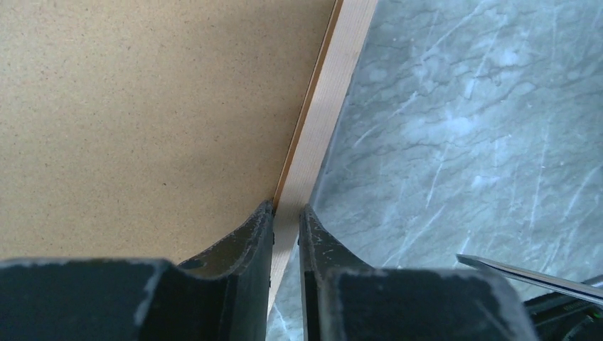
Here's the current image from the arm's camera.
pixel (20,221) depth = 12.5 cm.
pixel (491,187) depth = 21.0 cm.
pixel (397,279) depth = 3.3 cm.
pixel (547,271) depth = 26.4 cm.
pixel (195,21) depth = 11.9 cm.
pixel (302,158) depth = 14.1 cm.
